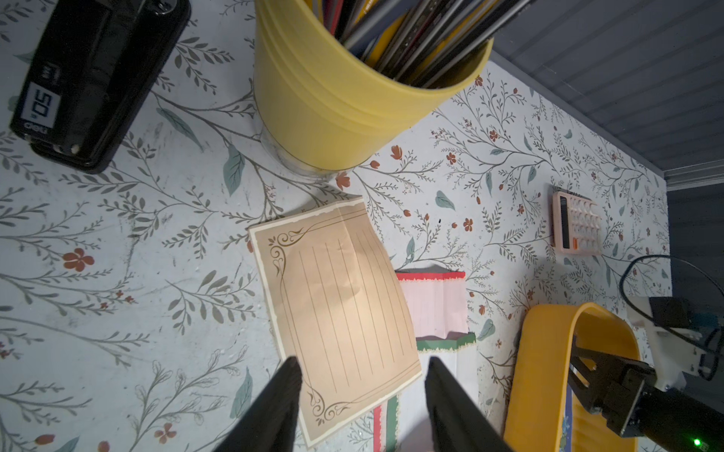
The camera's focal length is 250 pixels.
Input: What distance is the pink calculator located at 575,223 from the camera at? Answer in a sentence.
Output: I'd estimate 15.3 inches.
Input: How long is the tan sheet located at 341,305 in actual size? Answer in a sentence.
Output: I'd say 7.3 inches.
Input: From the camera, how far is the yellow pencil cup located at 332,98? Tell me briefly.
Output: Somewhere near 4.5 inches.
